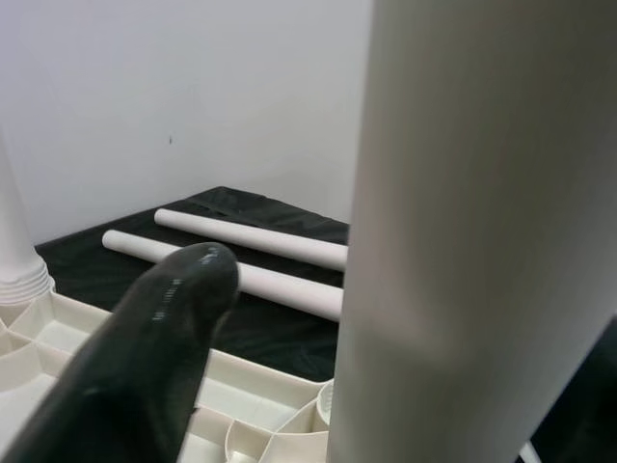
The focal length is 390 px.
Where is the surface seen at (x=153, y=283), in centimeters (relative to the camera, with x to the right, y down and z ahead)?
(-3.0, 1.0, 7.5)

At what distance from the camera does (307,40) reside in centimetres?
80.4

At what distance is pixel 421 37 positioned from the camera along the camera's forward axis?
0.043 m

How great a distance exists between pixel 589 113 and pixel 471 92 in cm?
1.1

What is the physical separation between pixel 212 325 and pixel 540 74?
0.223 feet

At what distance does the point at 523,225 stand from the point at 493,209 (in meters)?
0.016

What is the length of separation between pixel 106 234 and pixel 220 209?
0.222 m

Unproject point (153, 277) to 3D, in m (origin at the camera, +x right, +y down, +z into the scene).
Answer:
(-0.031, 0.009, 0.078)

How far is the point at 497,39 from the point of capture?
3.8 cm

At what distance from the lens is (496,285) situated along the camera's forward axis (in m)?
0.044

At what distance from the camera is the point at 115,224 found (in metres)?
0.599

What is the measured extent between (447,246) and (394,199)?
0.011 metres

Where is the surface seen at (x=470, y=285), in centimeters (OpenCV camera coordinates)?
(1.8, 0.6, 4.5)

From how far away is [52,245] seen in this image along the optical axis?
20.92 inches

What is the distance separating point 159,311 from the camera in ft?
0.223

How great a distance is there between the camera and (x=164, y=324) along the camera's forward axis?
6.7 cm

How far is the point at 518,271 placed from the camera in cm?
4.3

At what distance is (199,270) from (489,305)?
0.176 ft
